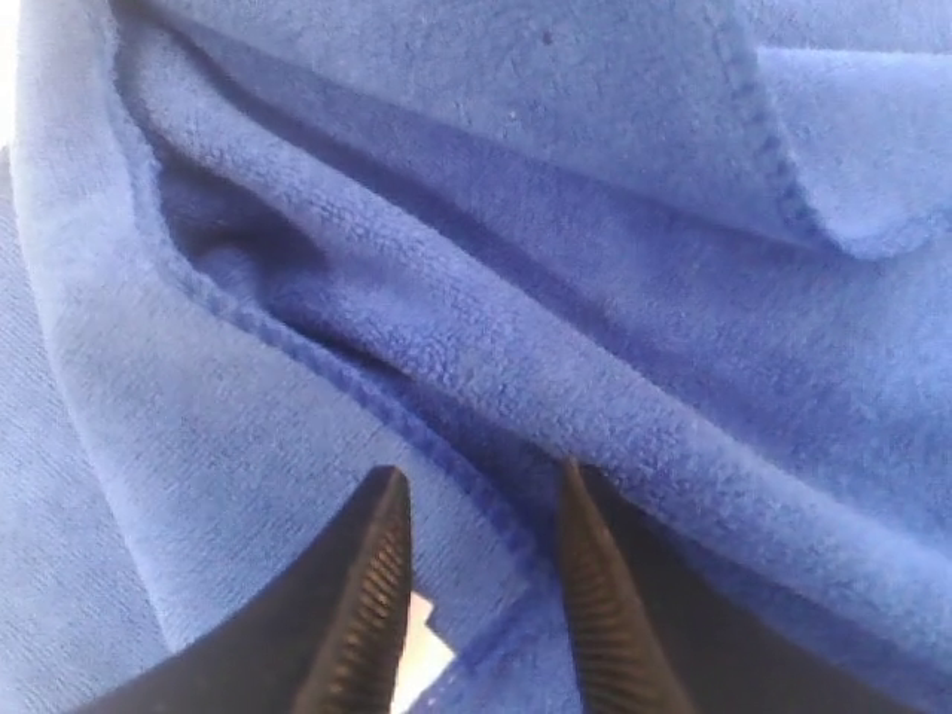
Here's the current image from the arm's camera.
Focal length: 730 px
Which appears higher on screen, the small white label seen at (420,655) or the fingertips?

the fingertips

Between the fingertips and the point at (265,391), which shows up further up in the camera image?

the point at (265,391)

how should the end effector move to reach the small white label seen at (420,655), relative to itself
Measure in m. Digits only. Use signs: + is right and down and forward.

-0.010, 0.022, -0.006

